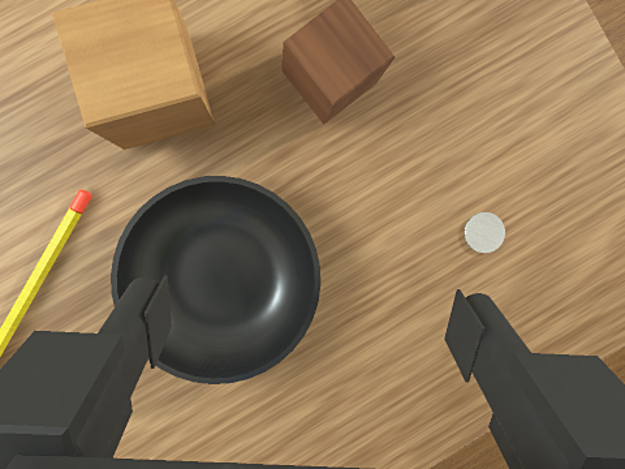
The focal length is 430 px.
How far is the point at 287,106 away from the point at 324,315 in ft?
0.393

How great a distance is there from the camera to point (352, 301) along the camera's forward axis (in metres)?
0.245

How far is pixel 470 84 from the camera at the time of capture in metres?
0.251

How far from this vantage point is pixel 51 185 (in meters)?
0.229

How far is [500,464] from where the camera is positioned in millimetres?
1159

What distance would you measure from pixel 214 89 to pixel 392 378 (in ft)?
0.628

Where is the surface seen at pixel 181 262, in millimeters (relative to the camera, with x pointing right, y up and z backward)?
(-72, -15, -232)

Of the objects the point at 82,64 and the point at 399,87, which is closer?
the point at 82,64

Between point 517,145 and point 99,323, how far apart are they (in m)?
0.257

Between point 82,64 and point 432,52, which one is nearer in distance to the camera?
point 82,64

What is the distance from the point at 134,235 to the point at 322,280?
103mm

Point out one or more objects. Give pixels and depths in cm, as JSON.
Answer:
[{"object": "cube", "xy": [335, 59], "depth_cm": 20.5}, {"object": "pencil", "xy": [34, 283], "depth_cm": 22.2}, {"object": "coin", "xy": [485, 232], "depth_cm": 25.0}, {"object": "bowl", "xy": [223, 275], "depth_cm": 23.4}]

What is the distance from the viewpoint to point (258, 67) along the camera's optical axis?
0.785 feet

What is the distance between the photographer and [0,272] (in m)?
0.226

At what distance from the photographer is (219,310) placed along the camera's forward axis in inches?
9.21

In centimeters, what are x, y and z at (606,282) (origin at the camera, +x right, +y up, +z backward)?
(17.1, -2.8, -26.0)

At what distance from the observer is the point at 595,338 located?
0.851 feet
